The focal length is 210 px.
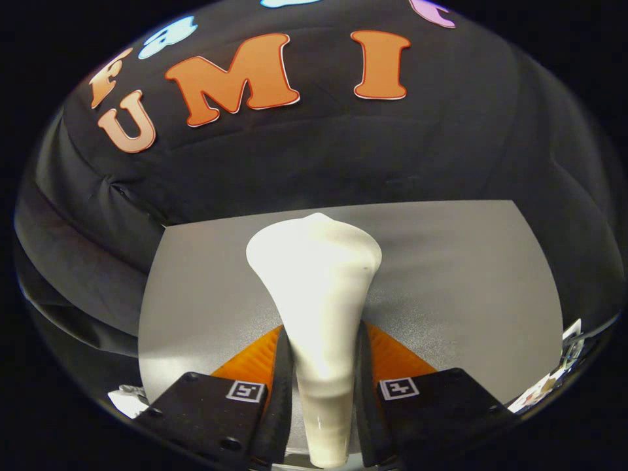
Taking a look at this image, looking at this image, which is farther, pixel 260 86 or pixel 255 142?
pixel 255 142

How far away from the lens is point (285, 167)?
762 mm

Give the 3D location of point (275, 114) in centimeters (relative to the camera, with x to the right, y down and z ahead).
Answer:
(-13.1, -45.5, 57.5)

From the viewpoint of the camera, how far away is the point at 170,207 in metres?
0.88

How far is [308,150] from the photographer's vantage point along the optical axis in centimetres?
70.8

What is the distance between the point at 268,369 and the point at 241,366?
1.5 cm

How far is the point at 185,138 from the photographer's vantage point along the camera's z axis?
1.907ft

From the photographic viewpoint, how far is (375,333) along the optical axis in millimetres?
113

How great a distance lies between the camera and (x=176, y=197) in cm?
82.9

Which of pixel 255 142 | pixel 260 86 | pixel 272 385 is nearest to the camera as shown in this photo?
pixel 272 385

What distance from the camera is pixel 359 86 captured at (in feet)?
1.65

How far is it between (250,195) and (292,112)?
0.44 metres

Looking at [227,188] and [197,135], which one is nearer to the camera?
[197,135]

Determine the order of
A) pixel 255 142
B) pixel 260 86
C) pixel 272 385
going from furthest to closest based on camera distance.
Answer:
pixel 255 142 → pixel 260 86 → pixel 272 385

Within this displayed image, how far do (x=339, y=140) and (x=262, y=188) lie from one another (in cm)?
37.7

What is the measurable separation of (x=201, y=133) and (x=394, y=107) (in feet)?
2.28

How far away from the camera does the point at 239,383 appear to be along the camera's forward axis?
62mm

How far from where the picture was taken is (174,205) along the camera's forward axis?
0.87 metres

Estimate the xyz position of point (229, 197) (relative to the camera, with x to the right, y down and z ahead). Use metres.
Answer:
(-0.375, -0.190, 0.865)

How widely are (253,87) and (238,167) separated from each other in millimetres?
364

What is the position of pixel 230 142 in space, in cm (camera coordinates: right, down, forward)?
(-30.2, -37.8, 64.1)

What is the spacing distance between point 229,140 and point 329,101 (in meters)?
0.38

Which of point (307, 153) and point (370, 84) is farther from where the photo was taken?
point (307, 153)
